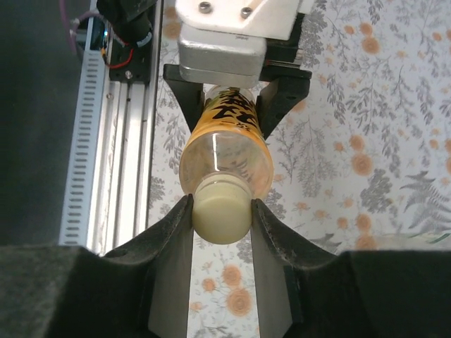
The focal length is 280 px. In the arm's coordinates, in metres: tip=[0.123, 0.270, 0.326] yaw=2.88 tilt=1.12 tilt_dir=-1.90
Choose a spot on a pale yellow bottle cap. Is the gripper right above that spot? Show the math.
Pale yellow bottle cap: at (222, 212)
Where the gripper would land: (223, 203)
Error right in the picture ≈ -0.003 m
Error up in the picture ≈ -0.006 m
Picture right, in the arm's axes = (cos(yaw), sin(yaw)) = (cos(2.88), sin(2.88)) = (-0.966, 0.259)
Picture up, in the arm's axes = (-sin(yaw), cos(yaw)) = (-0.259, -0.966)
Move = error right × picture right + error up × picture up = -0.003 × (-0.966, 0.259) + (-0.006) × (-0.259, -0.966) = (0.004, 0.005) m
New position = tip + move = (0.123, 0.270) + (0.004, 0.005) = (0.127, 0.275) m
Distance to move = √(0.004² + 0.005²) = 0.006 m
Lined up (within 0.02 m)? 0.006 < 0.02, so yes
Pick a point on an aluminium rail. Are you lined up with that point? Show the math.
Aluminium rail: at (106, 140)
Where the gripper would land: (223, 203)
Error right in the picture ≈ -0.162 m
Error up in the picture ≈ 0.143 m
Picture right, in the arm's axes = (cos(yaw), sin(yaw)) = (cos(2.88), sin(2.88)) = (-0.966, 0.259)
Picture up, in the arm's axes = (-sin(yaw), cos(yaw)) = (-0.259, -0.966)
Move = error right × picture right + error up × picture up = -0.162 × (-0.966, 0.259) + 0.143 × (-0.259, -0.966) = (0.119, -0.180) m
New position = tip + move = (0.123, 0.270) + (0.119, -0.180) = (0.242, 0.090) m
Distance to move = √(0.119² + (-0.180)²) = 0.216 m
Lined up (within 0.02 m)? 0.216 ≥ 0.02, so no
